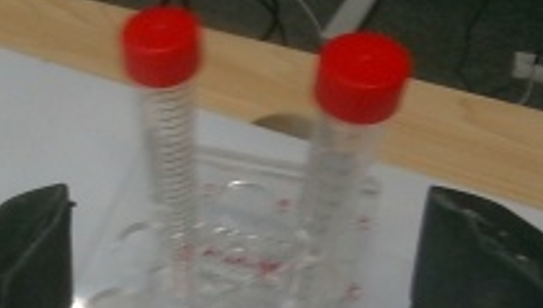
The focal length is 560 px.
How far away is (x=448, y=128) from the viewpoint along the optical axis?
33.7 cm

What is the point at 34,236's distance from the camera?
75 mm

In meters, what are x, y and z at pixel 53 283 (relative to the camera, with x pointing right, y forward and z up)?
(-0.033, 0.081, -0.020)

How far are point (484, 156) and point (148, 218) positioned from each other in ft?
0.606

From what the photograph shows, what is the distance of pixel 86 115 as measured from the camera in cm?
30.1

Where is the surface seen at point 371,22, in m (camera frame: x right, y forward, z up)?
(0.244, 1.504, 0.332)

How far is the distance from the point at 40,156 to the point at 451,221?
236mm

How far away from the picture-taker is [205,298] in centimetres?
22.1

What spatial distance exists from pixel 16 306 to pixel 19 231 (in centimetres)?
1.3

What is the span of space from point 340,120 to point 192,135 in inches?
1.76

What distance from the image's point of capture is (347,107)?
131 mm

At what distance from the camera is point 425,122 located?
1.111 feet

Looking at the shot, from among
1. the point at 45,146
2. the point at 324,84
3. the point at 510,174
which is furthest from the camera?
the point at 510,174

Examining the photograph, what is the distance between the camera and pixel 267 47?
384 millimetres

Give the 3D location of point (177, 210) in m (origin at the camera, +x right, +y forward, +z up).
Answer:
(-0.029, 0.171, -0.018)

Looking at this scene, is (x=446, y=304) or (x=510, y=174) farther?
(x=510, y=174)

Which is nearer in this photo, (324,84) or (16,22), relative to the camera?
(324,84)

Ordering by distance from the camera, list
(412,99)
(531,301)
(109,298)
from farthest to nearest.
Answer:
(412,99)
(109,298)
(531,301)

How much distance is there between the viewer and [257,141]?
29.4 centimetres

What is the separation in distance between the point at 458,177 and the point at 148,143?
0.203 metres

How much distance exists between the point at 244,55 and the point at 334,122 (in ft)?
0.819

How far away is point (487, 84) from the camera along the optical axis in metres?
1.337

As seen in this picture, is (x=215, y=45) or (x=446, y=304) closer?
(x=446, y=304)
